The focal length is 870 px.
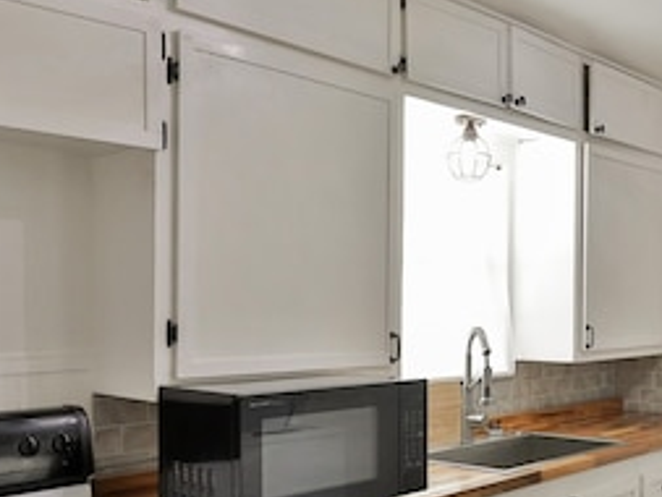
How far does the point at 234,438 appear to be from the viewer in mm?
1898

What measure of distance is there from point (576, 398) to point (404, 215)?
1.46 m

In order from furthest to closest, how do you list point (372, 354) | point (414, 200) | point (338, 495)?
point (414, 200) > point (372, 354) > point (338, 495)

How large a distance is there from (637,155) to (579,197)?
0.51 meters

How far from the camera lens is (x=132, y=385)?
219 centimetres

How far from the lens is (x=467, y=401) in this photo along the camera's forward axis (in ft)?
10.3

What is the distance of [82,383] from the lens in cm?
233

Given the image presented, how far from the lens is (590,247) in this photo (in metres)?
3.33

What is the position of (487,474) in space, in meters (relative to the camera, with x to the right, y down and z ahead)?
(0.46, 0.66, 2.46)

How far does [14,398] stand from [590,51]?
2.38 metres

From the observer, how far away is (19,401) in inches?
87.9

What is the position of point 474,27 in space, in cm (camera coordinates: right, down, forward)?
(48, -73, 286)

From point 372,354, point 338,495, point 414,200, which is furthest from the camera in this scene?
point 414,200

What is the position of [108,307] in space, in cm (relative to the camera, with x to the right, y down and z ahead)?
(-53, 15, 230)

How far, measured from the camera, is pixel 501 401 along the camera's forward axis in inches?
134

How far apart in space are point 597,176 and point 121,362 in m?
2.02

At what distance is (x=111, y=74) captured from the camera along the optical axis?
6.86 ft

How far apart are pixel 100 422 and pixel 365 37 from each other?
4.12 feet

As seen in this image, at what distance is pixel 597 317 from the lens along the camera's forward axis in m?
3.36

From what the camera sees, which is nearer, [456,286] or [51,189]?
[51,189]

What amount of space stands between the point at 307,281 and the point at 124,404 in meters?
0.56

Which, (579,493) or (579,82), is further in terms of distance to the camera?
(579,82)
